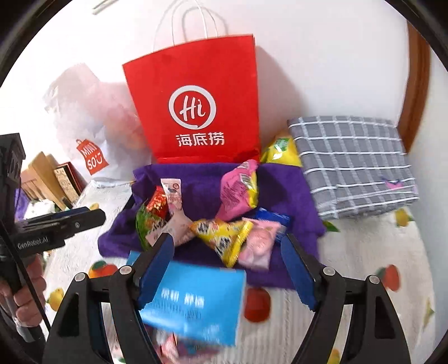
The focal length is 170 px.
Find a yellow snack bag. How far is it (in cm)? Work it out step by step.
Location: (226, 238)
Opposite edges: (192, 223), (241, 245)
Apparent size = √((241 - 192)² + (245 - 223)²) = 54 px
Actual size ≈ 7.3 cm
Depth = focal length × actual size / apparent size = 170 × 7.3 / 54 = 23.0 cm
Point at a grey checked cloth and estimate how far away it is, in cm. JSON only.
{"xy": [357, 171], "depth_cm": 28.2}
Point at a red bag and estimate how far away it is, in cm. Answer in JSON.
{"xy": [195, 92], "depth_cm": 24.4}
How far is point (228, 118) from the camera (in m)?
0.276
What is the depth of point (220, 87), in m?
0.237
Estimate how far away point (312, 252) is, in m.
0.200
